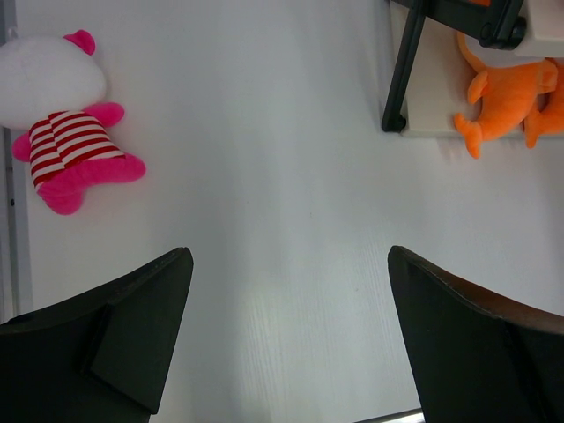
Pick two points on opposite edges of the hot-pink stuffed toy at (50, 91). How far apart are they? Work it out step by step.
Real size ≈ 16.9 cm
Edge pixels: (28, 38), (91, 185)
Size in pixels = √((91 - 28)² + (185 - 38)²) = 160 px
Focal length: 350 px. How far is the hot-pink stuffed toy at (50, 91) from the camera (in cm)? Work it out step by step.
Depth = focal length · real size / size in pixels = 350 · 16.9 / 160 = 37.0 cm
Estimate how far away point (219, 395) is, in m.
0.420
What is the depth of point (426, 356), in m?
0.108
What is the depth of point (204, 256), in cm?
43.8
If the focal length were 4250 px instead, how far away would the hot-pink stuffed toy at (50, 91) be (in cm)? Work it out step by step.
Depth = focal length · real size / size in pixels = 4250 · 16.9 / 160 = 448.9 cm
